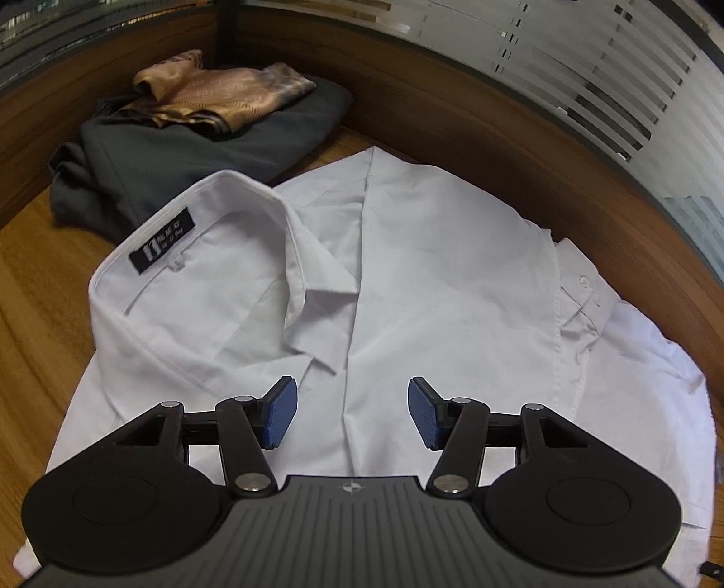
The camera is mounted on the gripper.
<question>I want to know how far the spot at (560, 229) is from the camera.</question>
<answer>about 34.8 cm</answer>
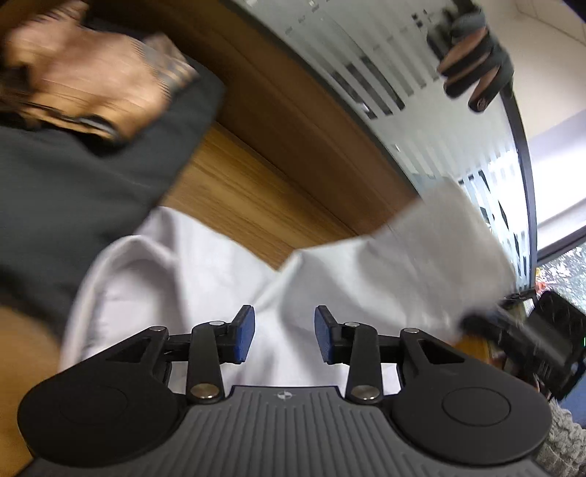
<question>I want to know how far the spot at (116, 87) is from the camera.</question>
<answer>about 15.0 cm</answer>
